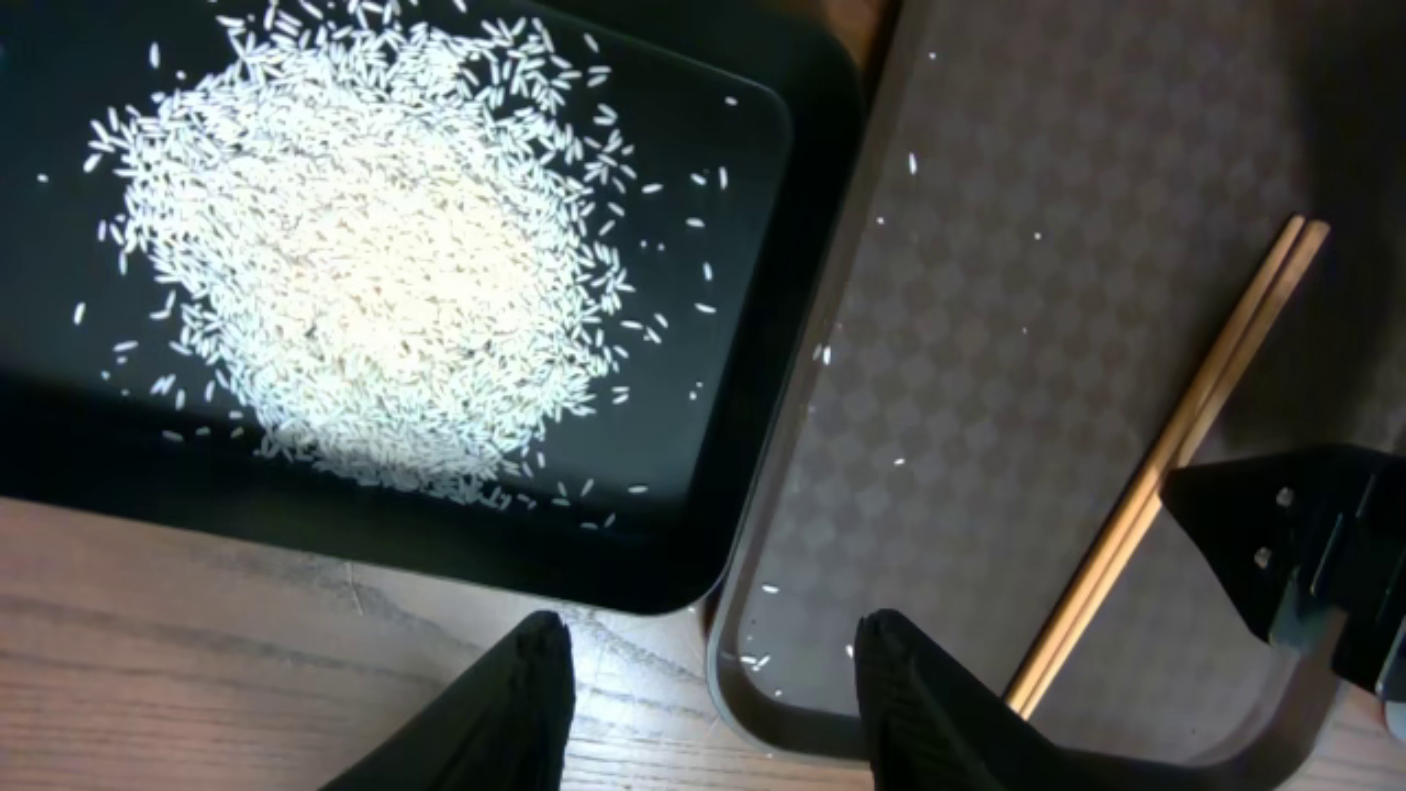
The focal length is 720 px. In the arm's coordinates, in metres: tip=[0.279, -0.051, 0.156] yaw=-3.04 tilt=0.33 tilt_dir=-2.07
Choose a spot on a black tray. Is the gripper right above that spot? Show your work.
Black tray: pixel (748, 198)
Spot straight below the gripper: (618, 407)
Gap right in the picture ≈ 0.045 m
Gap up in the picture ≈ 0.072 m
Picture right, in the arm's axes = (cos(yaw), sin(yaw)) = (cos(-3.04), sin(-3.04)) = (-0.995, -0.101)
Picture up, in the arm's axes = (-sin(yaw), cos(yaw)) = (0.101, -0.995)
Move = gap right × picture right + gap up × picture up = 0.045 × (-0.995, -0.101) + 0.072 × (0.101, -0.995) = (-0.038, -0.076) m
Goal = tip + move = (0.279, -0.051) + (-0.038, -0.076) = (0.241, -0.127) m
Length of the move = √((-0.038)² + (-0.076)²) = 0.085 m
Lined up (within 0.02 m)? 0.085 ≥ 0.02, so no
